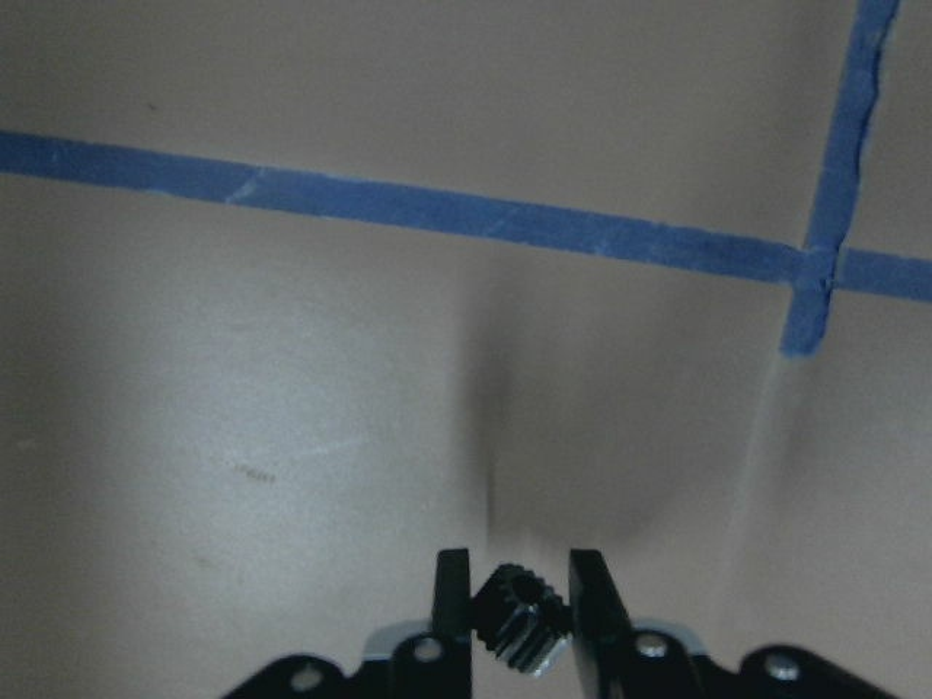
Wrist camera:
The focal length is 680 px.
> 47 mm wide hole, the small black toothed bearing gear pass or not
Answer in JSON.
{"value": true}
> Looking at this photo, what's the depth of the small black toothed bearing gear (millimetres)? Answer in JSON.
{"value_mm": 141}
